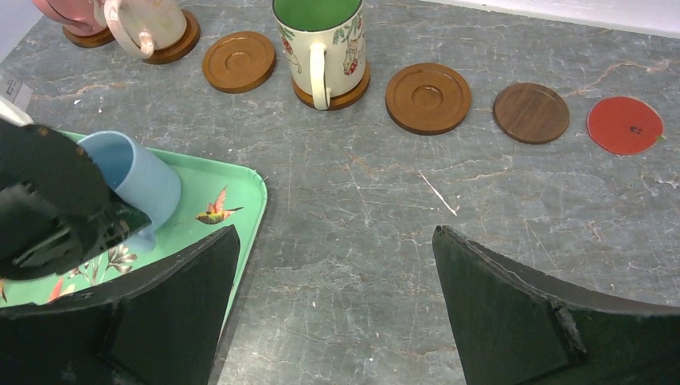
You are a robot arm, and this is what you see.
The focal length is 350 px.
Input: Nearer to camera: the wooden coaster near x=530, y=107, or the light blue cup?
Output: The light blue cup.
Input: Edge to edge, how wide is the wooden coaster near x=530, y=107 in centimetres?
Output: 9.1 cm.
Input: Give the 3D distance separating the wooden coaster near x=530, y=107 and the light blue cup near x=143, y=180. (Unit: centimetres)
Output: 46.4 cm.
